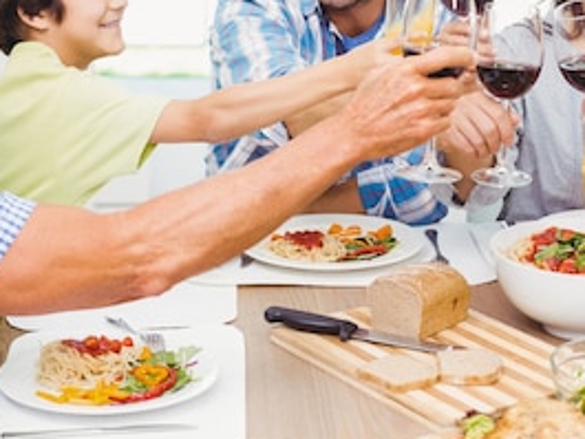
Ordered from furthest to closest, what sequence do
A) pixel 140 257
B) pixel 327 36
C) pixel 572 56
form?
pixel 327 36
pixel 572 56
pixel 140 257

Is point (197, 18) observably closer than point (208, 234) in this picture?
No

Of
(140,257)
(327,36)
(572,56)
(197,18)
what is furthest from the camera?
(197,18)

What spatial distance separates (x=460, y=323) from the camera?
2.20 m

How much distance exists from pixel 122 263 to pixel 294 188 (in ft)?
0.73

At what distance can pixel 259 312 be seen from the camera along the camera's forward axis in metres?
2.29

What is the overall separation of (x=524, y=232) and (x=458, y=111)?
0.27 metres

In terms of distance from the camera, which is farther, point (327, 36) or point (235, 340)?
point (327, 36)

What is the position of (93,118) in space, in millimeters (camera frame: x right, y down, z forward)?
(-320, -164, 2633)

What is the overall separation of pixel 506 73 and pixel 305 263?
1.52 ft

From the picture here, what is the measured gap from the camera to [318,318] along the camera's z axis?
2151 mm

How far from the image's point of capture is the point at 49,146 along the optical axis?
2.62 meters

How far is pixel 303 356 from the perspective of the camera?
2108mm

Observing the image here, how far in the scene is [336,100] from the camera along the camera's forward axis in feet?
9.09

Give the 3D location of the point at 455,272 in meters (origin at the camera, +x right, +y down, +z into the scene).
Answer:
(0.23, 0.07, 2.21)

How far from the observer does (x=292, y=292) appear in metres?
2.39

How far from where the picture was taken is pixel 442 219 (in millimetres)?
3242

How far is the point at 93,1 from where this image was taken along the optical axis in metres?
2.87

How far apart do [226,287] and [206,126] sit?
396mm

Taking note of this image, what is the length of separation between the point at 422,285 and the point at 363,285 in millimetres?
288

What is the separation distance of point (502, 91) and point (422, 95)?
262 mm

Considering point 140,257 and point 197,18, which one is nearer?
point 140,257

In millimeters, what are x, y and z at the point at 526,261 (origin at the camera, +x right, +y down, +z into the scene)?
(324, 58, 2213)
